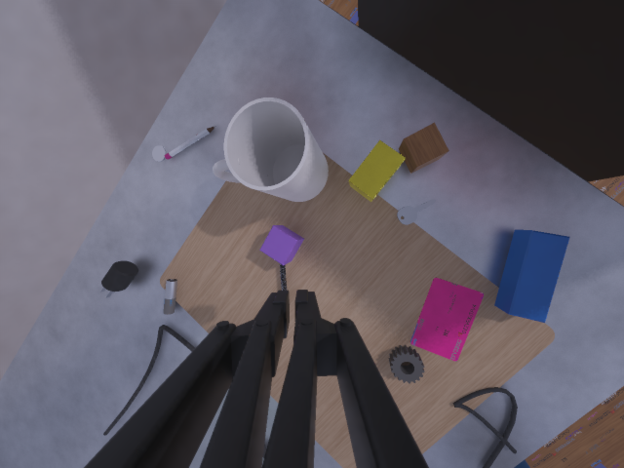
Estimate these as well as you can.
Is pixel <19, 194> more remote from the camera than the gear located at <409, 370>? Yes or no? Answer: yes
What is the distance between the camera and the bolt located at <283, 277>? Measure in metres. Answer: about 0.292 m
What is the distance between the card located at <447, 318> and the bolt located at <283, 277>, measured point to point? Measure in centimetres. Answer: about 19.9 cm
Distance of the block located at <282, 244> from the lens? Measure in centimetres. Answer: about 26.4 cm
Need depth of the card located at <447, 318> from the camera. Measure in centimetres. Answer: about 26.1 cm
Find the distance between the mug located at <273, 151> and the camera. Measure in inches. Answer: about 10.8 in
